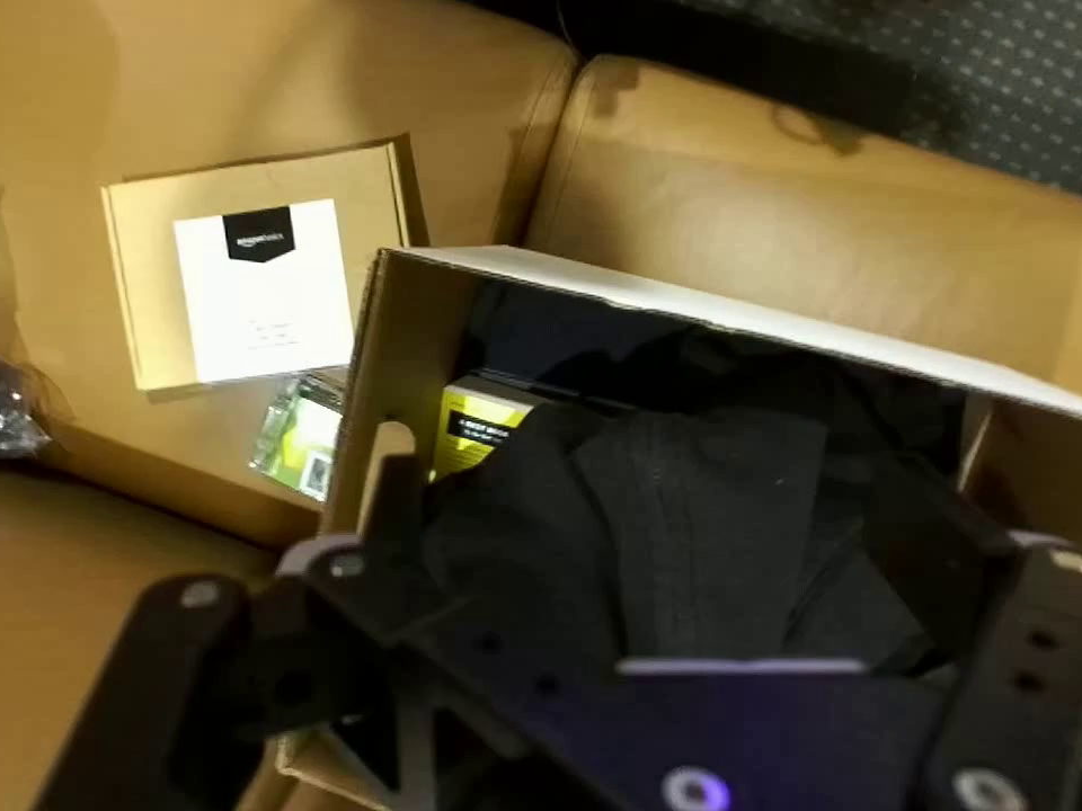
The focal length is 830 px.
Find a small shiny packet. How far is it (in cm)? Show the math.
Pixel: (300, 439)
Edges: (287, 487), (315, 373)
Apparent size = √((315 - 287)² + (487 - 373)²) = 117 px
Real size ≈ 9.8 cm
Depth = focal length · real size / apparent size = 830 · 9.8 / 117 = 69.5 cm
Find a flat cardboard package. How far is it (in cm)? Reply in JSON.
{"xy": [255, 283], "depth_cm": 70.0}
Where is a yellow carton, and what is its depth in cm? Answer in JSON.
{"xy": [475, 428], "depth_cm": 61.6}
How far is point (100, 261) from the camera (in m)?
0.74
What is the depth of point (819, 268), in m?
0.62
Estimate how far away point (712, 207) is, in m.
0.64
